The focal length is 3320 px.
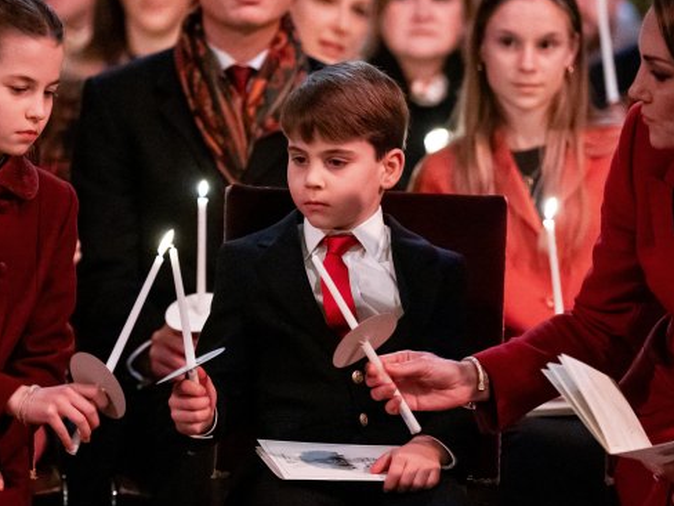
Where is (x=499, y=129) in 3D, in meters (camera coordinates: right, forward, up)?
(0.45, 9.23, 0.34)

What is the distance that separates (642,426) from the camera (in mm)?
6047

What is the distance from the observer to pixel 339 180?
6.48 m

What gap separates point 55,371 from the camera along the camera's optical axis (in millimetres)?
6494

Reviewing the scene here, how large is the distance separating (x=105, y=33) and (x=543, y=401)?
5632 millimetres

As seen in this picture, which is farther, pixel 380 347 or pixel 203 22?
pixel 203 22

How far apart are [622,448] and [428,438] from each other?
1038 mm

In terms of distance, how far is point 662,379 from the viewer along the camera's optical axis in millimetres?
6174

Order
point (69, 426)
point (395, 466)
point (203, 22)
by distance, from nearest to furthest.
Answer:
1. point (395, 466)
2. point (69, 426)
3. point (203, 22)

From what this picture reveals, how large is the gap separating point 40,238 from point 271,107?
7.98 feet

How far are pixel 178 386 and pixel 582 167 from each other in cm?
309

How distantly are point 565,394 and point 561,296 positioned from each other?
8.01 ft

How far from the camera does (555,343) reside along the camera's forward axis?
645cm

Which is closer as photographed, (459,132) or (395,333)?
(395,333)

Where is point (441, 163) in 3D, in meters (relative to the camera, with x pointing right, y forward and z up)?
(0.28, 8.99, 0.24)

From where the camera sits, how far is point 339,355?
5.94m

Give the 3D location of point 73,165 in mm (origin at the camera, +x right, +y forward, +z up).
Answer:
(-693, 8761, 231)

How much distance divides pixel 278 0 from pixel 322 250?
2.53 m

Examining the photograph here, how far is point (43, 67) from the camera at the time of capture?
6.37 meters

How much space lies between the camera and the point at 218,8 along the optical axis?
9012 mm

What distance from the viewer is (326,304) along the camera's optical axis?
655cm

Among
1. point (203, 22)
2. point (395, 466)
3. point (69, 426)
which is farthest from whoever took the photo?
point (203, 22)

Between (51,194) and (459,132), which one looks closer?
(51,194)
